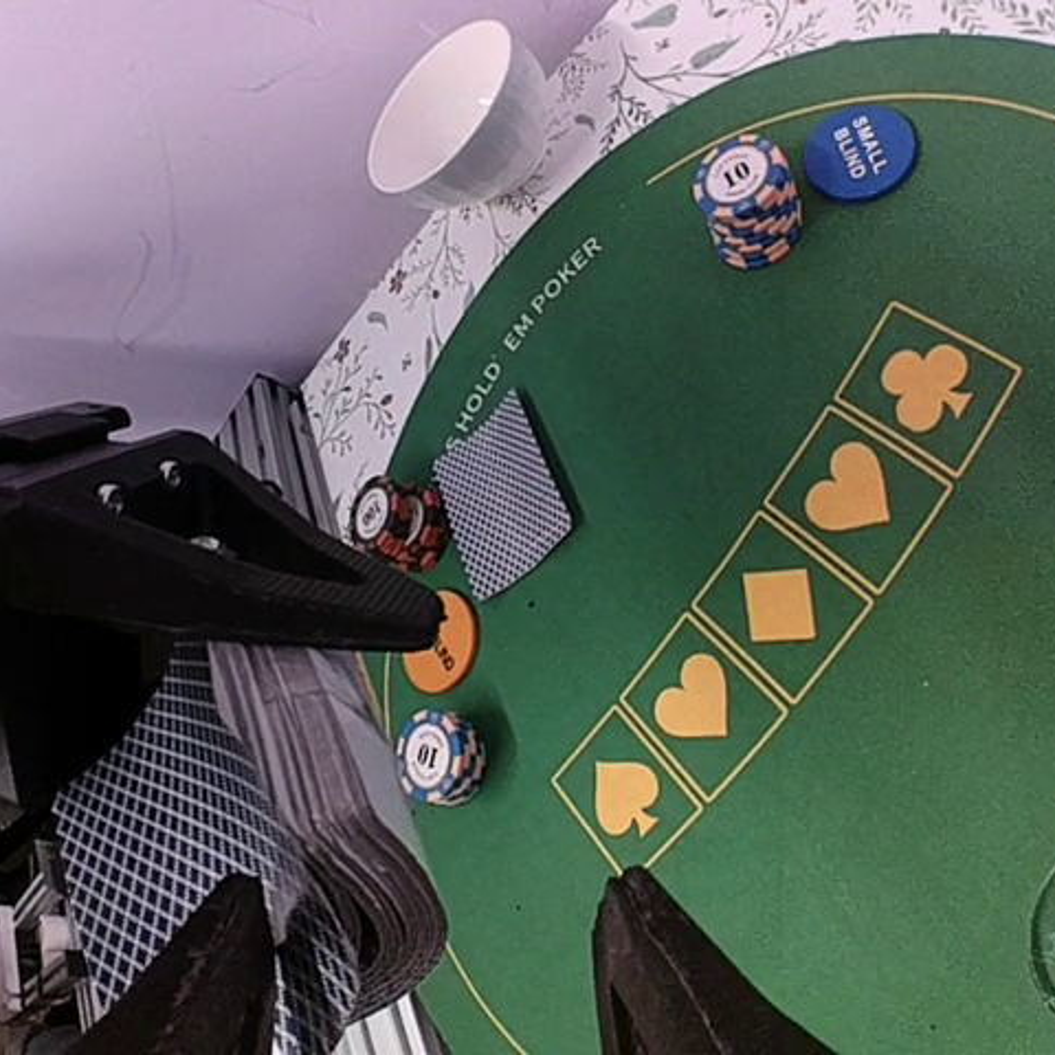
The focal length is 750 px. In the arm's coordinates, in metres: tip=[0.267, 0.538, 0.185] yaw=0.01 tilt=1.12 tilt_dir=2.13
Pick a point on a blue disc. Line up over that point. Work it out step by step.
Blue disc: pixel (862, 154)
Where the gripper would land: (433, 906)
Gap right in the image ~ 0.081 m
Gap up in the image ~ 0.231 m
Image right, in the arm's axes = (cos(yaw), sin(yaw)) = (cos(0.01), sin(0.01)) = (1.000, 0.010)
Image up, in the arm's axes = (-sin(yaw), cos(yaw)) = (-0.010, 1.000)
Move = gap right * image right + gap up * image up = 0.081 * (1.000, 0.010) + 0.231 * (-0.010, 1.000) = (0.079, 0.232) m
New position = tip + move = (0.267, 0.538) + (0.079, 0.232) = (0.346, 0.770) m
Length of the move = sqrt(0.079**2 + 0.232**2) = 0.245 m
Lined up already (within 0.02 m)? 0.245 >= 0.02, so no
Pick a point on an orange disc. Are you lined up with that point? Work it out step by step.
Orange disc: pixel (442, 669)
Where the gripper would land: (433, 906)
Gap right in the image ~ -0.170 m
Gap up in the image ~ 0.092 m
Image right, in the arm's axes = (cos(yaw), sin(yaw)) = (cos(0.01), sin(0.01)) = (1.000, 0.010)
Image up, in the arm's axes = (-sin(yaw), cos(yaw)) = (-0.010, 1.000)
Move = gap right * image right + gap up * image up = -0.170 * (1.000, 0.010) + 0.092 * (-0.010, 1.000) = (-0.171, 0.090) m
New position = tip + move = (0.267, 0.538) + (-0.171, 0.090) = (0.096, 0.628) m
Length of the move = sqrt((-0.171)**2 + 0.090**2) = 0.193 m
Lined up (within 0.02 m)? 0.193 >= 0.02, so no
